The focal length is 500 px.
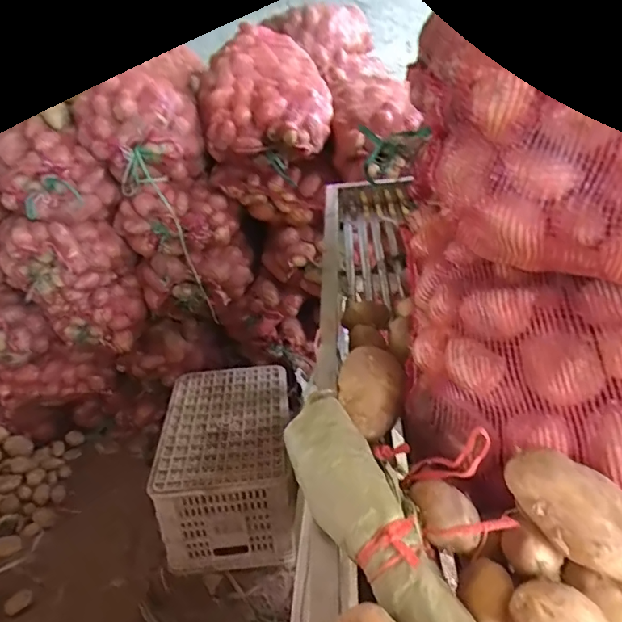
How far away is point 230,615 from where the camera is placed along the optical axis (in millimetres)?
1264

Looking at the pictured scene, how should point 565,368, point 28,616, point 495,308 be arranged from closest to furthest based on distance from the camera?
point 565,368 < point 495,308 < point 28,616

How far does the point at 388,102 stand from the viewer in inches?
55.06

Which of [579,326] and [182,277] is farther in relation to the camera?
[182,277]

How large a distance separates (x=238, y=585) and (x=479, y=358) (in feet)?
3.89

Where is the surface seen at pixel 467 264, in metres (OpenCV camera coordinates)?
(0.179, -0.053, 0.578)

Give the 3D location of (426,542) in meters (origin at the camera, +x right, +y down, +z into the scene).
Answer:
(0.100, 0.201, 0.437)

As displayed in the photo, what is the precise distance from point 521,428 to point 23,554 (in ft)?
5.45

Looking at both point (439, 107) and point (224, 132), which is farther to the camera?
point (224, 132)

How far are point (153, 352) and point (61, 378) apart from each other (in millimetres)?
340

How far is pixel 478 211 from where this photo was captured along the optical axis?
47.1 cm

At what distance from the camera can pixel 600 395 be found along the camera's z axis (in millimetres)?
427

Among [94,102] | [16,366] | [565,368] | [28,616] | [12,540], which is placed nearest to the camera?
[565,368]

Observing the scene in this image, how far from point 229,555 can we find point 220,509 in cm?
18.1

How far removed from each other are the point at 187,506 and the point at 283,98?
108.4 cm

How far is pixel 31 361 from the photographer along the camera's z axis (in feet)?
6.26

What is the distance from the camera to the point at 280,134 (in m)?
1.36

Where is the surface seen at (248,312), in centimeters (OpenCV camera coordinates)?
(-20.5, 0.4, 165.1)

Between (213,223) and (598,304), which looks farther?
(213,223)

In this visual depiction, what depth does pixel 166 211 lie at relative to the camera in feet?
4.73

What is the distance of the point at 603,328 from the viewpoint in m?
0.44

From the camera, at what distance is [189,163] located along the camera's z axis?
1.43 m

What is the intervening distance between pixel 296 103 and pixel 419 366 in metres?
1.00
